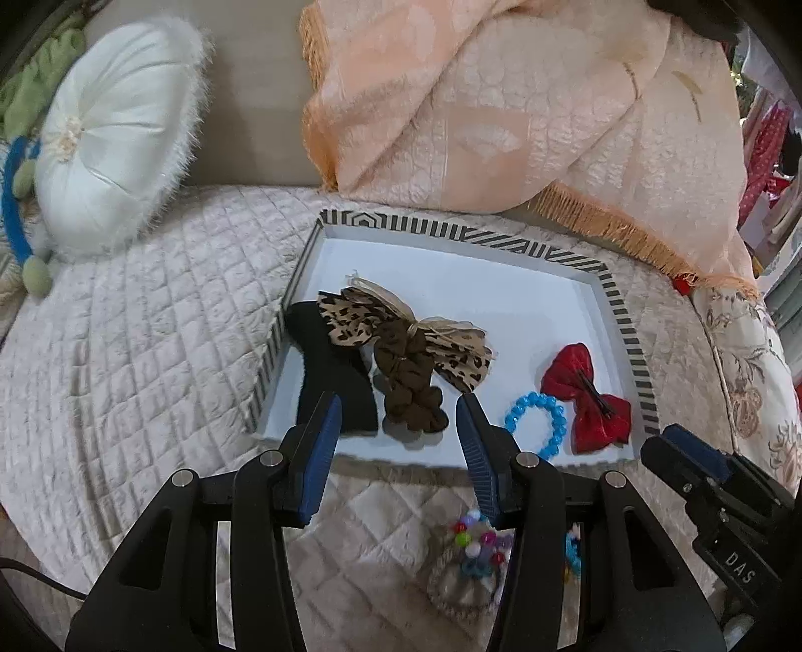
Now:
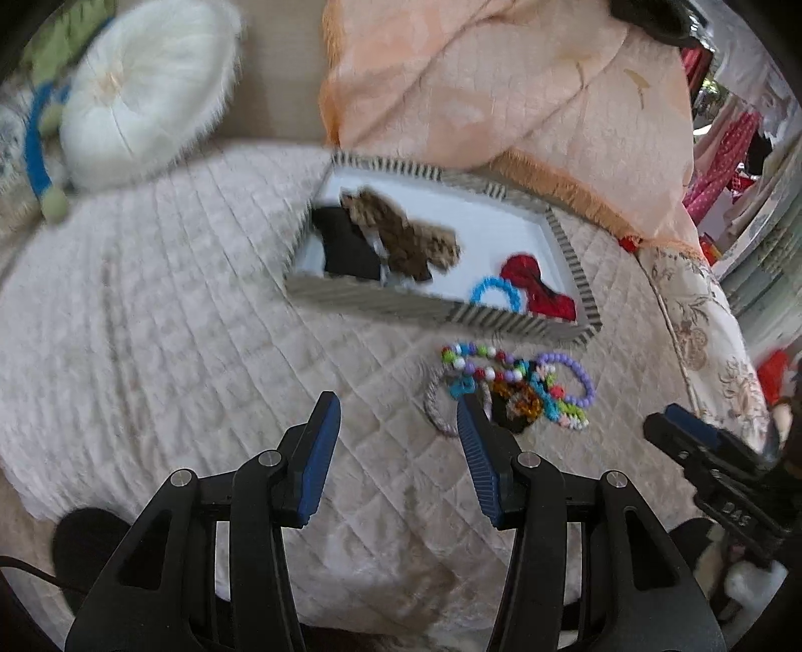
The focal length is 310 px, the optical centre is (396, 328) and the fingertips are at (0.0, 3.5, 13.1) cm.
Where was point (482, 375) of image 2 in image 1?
[500, 560]
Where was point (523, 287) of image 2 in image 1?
[571, 399]
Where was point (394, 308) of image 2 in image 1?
[394, 468]
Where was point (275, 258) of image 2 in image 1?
[245, 381]
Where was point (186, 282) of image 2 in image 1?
[151, 408]
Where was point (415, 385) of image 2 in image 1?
[418, 567]
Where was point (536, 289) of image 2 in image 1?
[587, 402]
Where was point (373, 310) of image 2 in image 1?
[367, 467]
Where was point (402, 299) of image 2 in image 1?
[405, 468]
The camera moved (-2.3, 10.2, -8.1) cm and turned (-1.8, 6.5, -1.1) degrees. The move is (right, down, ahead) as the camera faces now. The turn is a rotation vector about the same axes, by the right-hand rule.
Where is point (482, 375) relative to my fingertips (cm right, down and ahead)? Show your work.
Same point in image 1: (500, 560)
Lens distortion: too large to triangulate
Estimated depth ≈ 23.5 cm
Right of the camera ≈ 6.7 cm
Down from the camera ≈ 3.6 cm
From the fingertips = (right, down, depth) − fingertips = (6.7, 3.6, 23.5) − (0.0, 3.5, 13.1) = (6.7, 0.1, 10.4) cm
Would closing now pinch that exact spot? no
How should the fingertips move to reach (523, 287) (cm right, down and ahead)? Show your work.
Same point in image 1: (571, 399)
Lens distortion: too large to triangulate
Estimated depth ≈ 33.1 cm
Right of the camera ≈ 14.5 cm
Down from the camera ≈ -4.8 cm
From the fingertips = (right, down, depth) − fingertips = (14.5, -4.8, 33.1) − (0.0, 3.5, 13.1) = (14.5, -8.3, 20.0) cm
Would closing now pinch that exact spot? no
